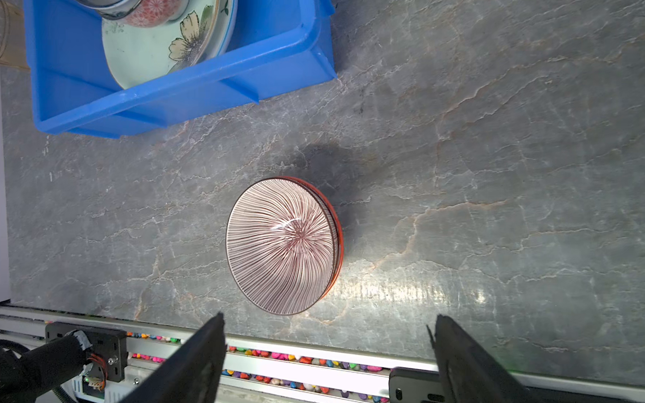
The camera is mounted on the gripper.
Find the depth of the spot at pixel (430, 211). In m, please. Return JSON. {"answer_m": 0.238}
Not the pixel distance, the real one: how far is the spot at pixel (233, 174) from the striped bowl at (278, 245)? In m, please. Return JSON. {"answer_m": 0.117}
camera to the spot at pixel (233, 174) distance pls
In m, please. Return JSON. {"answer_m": 0.319}
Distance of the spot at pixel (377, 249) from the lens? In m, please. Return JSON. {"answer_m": 0.257}
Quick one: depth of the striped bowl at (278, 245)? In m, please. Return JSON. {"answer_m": 0.265}
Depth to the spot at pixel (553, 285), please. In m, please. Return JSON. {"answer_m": 0.207}
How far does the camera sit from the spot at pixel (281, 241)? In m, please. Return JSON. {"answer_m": 0.265}
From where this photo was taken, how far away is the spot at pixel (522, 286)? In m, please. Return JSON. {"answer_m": 0.215}
